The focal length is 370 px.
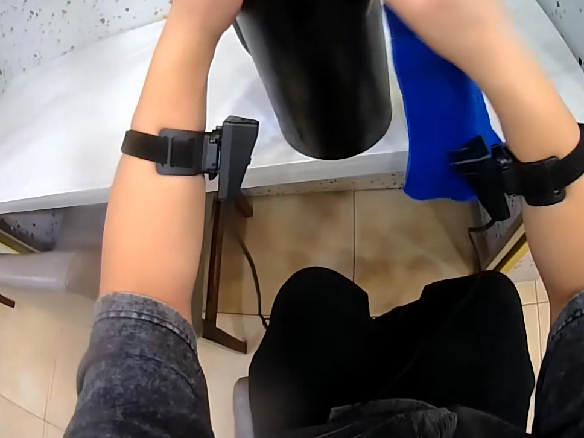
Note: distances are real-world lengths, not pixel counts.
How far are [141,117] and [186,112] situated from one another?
0.122 ft

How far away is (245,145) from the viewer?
30.6 cm

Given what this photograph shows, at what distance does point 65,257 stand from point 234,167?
0.395 m

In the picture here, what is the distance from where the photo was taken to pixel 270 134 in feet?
1.502

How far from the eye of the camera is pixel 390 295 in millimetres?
1119

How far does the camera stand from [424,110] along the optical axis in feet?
1.002

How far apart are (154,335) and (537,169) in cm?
30.7

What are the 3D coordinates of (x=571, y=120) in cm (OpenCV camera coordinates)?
(20.0, -6.4, 20.3)

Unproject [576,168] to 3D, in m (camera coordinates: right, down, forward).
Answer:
(0.201, -0.030, 0.204)

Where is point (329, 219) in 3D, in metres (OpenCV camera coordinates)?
(0.131, 0.003, 1.285)

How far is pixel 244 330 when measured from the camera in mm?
1254

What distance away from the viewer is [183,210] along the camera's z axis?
288mm

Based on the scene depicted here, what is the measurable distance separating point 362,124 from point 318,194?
0.935 metres

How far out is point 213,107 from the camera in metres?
0.470

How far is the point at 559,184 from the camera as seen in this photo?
0.700ft

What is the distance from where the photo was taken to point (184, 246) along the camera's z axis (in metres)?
0.297

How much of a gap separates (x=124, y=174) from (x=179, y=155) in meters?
0.050
